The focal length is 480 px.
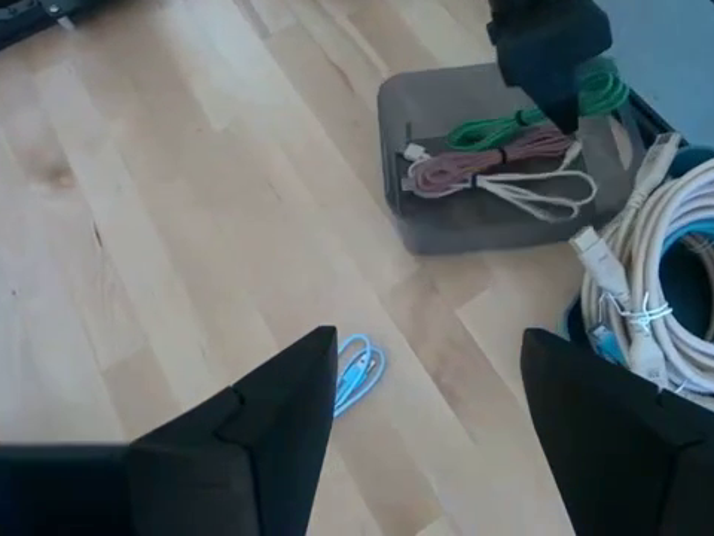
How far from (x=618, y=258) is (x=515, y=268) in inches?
4.99

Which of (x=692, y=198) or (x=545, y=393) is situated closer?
(x=545, y=393)

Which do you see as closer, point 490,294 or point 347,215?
point 490,294

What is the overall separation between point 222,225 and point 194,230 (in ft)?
0.090

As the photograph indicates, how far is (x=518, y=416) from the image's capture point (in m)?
0.368

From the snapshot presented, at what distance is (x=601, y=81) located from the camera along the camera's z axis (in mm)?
363

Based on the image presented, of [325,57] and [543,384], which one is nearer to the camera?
[543,384]

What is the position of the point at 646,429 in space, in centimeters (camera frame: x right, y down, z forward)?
(3.9, 2.2, 6.1)

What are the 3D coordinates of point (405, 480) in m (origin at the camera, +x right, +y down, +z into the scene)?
(0.037, 0.161, 0.364)

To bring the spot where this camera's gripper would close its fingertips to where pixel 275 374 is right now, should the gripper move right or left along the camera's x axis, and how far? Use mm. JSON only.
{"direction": "left", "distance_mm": 31}

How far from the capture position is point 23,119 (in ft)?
1.757

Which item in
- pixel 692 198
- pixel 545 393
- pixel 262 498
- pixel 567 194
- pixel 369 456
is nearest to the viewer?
pixel 262 498

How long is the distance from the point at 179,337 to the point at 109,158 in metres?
0.211

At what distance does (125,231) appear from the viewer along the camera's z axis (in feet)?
1.547

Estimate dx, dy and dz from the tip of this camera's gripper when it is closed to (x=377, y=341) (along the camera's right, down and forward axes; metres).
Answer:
(-0.001, 0.044, 0.296)

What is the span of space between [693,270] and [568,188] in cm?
12.3

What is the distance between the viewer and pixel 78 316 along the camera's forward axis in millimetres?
447

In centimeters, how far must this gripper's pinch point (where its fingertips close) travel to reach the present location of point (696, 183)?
24.9

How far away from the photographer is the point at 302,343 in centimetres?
9.7

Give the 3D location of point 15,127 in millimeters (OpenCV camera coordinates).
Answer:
(-362, -150, 533)

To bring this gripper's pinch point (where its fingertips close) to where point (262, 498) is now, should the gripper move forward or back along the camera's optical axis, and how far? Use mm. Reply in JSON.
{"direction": "back", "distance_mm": 46}

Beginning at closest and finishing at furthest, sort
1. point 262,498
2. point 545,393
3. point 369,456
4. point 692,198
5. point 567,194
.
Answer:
point 262,498 < point 545,393 < point 692,198 < point 369,456 < point 567,194

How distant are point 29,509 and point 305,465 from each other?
0.051 m

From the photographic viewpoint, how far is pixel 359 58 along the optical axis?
1.672ft

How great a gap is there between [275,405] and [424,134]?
16.99 inches

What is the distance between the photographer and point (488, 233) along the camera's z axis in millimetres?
418

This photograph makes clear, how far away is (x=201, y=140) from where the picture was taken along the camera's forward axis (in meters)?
0.497
